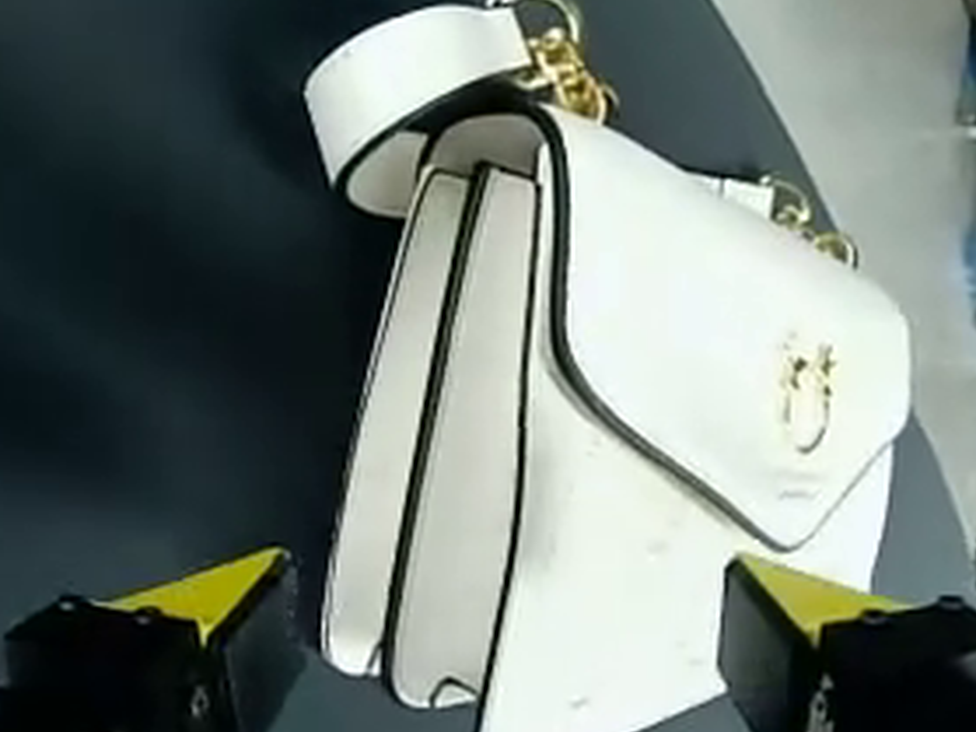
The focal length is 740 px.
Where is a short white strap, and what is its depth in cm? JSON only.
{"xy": [372, 96], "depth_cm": 12.7}
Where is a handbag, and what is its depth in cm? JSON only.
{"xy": [634, 383], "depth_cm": 14.0}
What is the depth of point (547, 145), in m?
0.133
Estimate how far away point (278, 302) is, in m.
0.165
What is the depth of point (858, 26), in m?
2.083
